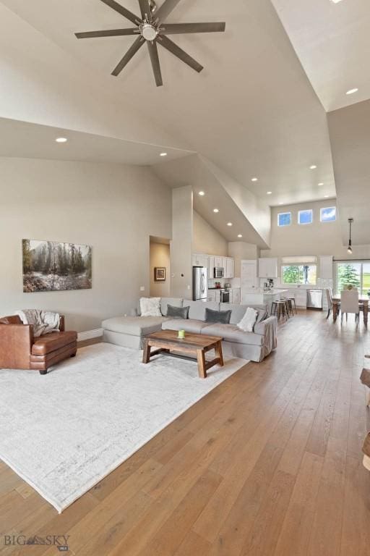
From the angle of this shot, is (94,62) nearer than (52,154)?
Yes

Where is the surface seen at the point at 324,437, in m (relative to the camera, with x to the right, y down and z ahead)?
(1.26, 1.44, 2.39)

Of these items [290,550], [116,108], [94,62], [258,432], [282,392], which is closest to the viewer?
[290,550]

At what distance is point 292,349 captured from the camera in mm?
5188

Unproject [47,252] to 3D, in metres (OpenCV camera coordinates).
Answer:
(-2.73, -0.51, 5.25)

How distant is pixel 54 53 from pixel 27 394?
179 inches

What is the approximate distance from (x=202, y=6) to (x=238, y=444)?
455cm

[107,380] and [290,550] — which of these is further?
[107,380]

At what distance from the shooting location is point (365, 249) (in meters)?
10.1

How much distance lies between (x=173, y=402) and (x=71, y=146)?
4.63 meters

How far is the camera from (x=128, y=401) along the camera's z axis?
3018 millimetres

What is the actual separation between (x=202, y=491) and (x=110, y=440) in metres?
0.94

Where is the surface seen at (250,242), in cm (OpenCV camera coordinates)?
(294, -158, 1190)

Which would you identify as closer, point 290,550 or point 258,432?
point 290,550

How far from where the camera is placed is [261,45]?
335cm

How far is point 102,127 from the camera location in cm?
452

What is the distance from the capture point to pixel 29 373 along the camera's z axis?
12.7 feet

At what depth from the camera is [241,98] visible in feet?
14.6

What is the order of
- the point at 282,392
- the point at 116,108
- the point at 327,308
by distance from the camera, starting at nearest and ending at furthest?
the point at 282,392, the point at 116,108, the point at 327,308

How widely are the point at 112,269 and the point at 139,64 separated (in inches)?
163

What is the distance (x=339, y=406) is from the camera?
2.95 meters

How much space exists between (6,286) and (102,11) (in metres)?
4.22

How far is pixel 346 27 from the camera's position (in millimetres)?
2822
